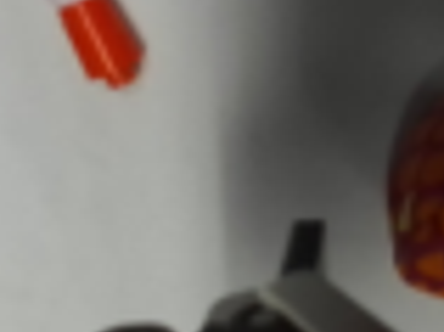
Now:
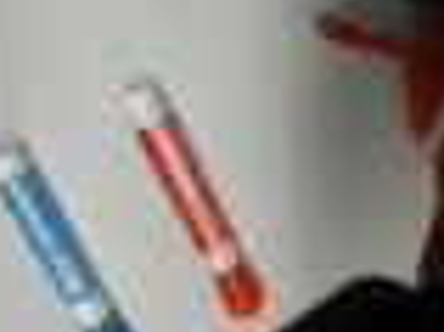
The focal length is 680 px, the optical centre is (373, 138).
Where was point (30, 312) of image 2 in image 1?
out of view
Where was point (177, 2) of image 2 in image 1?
out of view
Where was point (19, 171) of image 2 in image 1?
out of view
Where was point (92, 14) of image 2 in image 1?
out of view
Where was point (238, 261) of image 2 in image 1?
out of view
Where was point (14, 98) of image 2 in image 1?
out of view
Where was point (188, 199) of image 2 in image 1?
out of view
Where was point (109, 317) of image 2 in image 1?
out of view
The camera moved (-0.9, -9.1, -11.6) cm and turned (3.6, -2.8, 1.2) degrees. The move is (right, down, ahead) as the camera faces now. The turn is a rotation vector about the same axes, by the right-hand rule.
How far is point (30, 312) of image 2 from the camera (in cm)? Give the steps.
In image 1: out of view, so can't triangulate
Estimated depth ~ 34.8 cm
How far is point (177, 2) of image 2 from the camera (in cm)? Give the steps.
In image 1: out of view, so can't triangulate
Estimated depth ~ 31.0 cm
